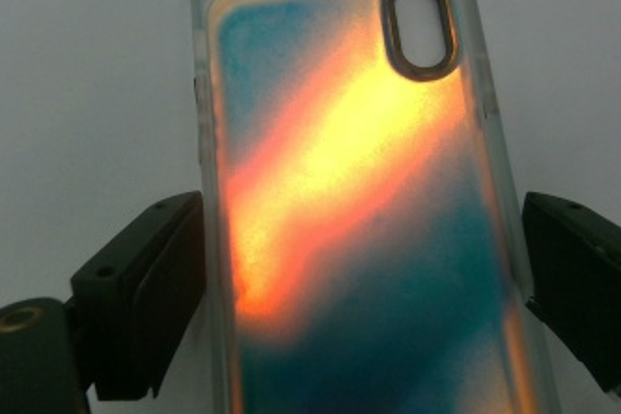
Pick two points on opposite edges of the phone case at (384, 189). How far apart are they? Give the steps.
True size ≈ 6.6 cm
Edge pixels: (206, 200), (510, 182)
Size in the image = √((510 − 206)² + (200 − 182)²) = 305 px
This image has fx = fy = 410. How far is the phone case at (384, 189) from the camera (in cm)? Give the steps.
Depth = focal length × true size / size in the image = 410 × 6.6 / 305 = 8.9 cm
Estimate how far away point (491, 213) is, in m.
0.08
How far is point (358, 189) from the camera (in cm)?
8.5
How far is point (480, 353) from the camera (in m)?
0.08
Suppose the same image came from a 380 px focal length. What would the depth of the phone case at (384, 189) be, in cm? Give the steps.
Depth = focal length × true size / size in the image = 380 × 6.6 / 305 = 8.2 cm
